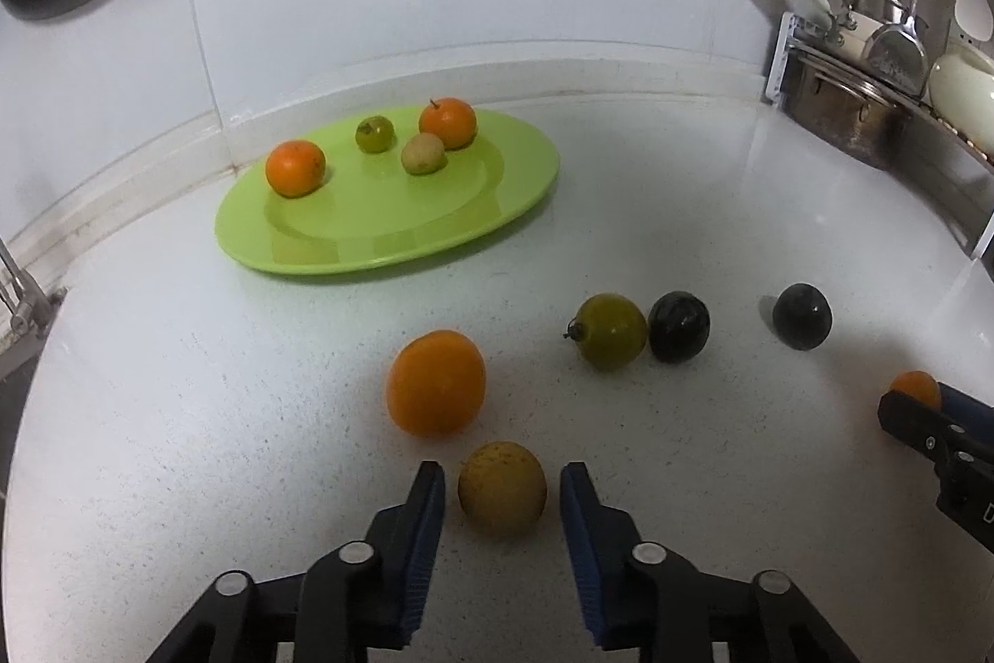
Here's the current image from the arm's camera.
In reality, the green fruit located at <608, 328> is 27 millimeters wide.
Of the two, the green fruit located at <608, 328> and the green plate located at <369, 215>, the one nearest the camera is the green fruit.
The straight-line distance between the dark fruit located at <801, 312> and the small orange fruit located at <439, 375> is 157 millimeters.
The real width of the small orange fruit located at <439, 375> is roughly 31 millimeters.
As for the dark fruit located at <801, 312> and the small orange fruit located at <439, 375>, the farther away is the dark fruit.
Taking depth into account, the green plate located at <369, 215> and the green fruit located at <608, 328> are 153 millimeters apart.
